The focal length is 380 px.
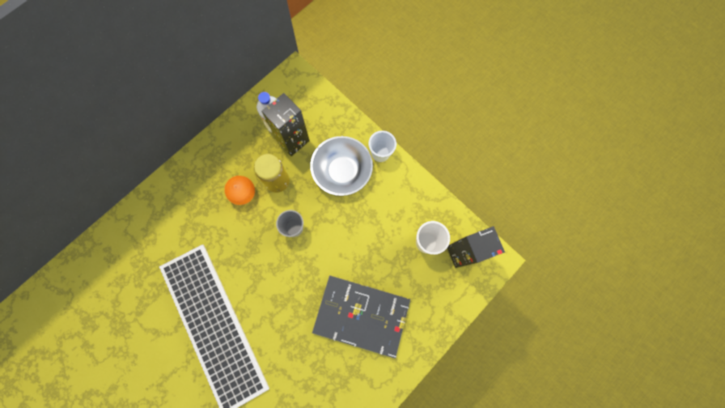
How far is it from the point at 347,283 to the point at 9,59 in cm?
83.7

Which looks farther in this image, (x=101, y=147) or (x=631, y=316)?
(x=631, y=316)

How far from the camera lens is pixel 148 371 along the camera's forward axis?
1.026 meters

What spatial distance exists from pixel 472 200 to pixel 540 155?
40.8cm

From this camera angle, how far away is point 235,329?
3.419 ft

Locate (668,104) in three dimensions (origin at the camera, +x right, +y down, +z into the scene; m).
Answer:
(1.522, -0.497, 1.909)

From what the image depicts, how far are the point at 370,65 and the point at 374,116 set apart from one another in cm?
27.6

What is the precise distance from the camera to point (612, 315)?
167.4 cm

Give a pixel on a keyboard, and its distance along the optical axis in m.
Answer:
(214,329), 1.038 m

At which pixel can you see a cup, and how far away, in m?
(432, 238), 1.120 m

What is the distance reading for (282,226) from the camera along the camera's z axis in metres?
1.086

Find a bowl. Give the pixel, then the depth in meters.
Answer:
(341,165), 1.164 meters

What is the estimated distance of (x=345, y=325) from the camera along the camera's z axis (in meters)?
1.049

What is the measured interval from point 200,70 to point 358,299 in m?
0.735

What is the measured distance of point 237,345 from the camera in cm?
103.0

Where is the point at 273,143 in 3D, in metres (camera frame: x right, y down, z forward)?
(-0.272, -0.185, 1.179)

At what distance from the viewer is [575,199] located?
5.864 feet

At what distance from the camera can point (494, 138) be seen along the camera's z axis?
1.847 m

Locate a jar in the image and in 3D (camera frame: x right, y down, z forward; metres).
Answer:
(272, 172), at (-0.237, -0.082, 1.009)

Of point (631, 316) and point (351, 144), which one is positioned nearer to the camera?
point (351, 144)

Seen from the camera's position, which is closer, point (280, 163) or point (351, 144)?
point (280, 163)
